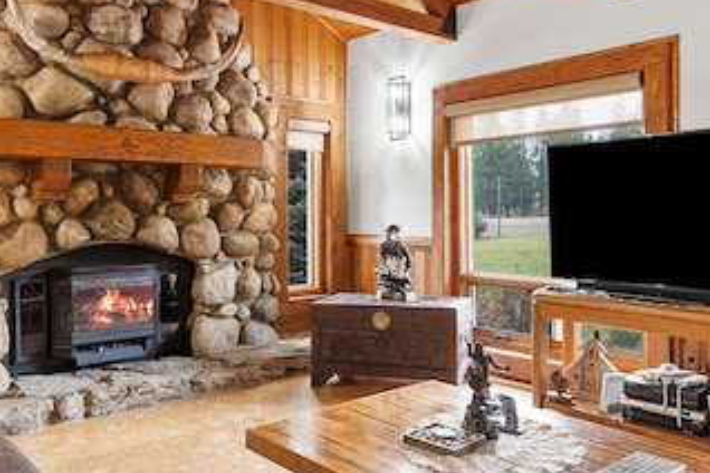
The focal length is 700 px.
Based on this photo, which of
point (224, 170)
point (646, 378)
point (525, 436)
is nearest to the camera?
point (525, 436)

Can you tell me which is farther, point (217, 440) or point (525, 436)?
point (217, 440)

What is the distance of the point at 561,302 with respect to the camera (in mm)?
3652

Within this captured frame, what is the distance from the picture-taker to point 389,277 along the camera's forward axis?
4542 millimetres

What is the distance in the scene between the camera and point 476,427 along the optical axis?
93.0 inches

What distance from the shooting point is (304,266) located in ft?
19.2

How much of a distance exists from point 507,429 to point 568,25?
108 inches

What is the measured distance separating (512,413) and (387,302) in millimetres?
2013

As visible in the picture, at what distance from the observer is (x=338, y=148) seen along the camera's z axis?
19.1 feet

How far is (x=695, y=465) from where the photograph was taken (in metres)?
2.13

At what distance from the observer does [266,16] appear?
5.40 m

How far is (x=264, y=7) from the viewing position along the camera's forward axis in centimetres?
538

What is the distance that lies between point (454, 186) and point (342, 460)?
3098 millimetres

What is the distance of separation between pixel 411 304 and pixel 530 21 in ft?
6.43

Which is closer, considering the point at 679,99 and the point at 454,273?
the point at 679,99

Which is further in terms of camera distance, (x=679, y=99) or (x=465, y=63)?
(x=465, y=63)

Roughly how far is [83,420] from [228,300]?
1.35m

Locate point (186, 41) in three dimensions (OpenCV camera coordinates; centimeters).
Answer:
(-115, -134, 480)

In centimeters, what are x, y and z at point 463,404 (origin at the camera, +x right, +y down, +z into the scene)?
(43, 66, 279)

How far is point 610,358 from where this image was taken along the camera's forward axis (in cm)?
414

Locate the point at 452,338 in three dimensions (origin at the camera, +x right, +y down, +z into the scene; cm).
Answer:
(59, 61, 422)

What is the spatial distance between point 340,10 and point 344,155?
1.82 m

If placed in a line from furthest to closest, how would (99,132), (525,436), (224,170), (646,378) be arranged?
(224,170), (99,132), (646,378), (525,436)
